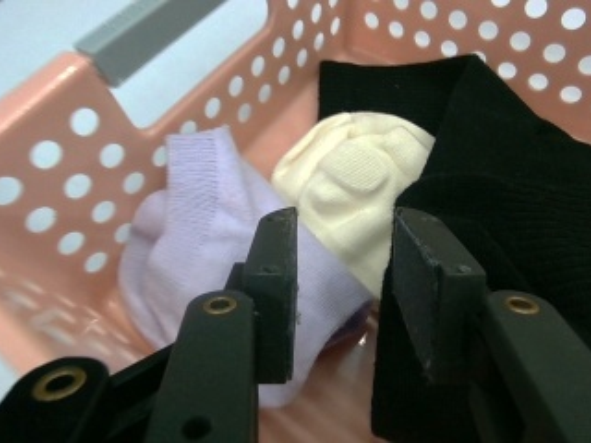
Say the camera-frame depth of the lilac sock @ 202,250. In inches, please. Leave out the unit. 4.8
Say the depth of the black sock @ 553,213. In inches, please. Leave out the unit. 4.8
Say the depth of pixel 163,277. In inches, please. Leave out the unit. 5.0
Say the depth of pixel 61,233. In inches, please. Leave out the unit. 5.4
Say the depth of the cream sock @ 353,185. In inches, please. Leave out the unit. 6.1
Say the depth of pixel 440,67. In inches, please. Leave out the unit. 7.5
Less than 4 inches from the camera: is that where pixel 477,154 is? No.
